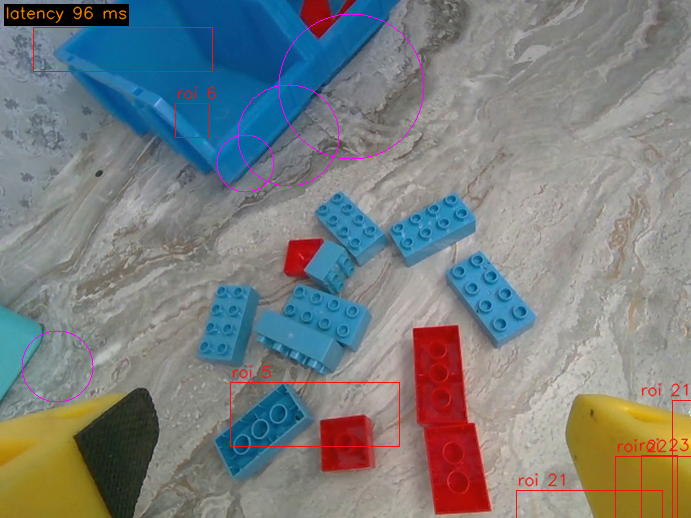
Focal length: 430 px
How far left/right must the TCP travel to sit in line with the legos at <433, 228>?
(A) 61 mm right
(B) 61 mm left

(A) 61 mm right

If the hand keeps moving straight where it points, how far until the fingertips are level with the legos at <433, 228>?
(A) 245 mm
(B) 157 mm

(A) 245 mm

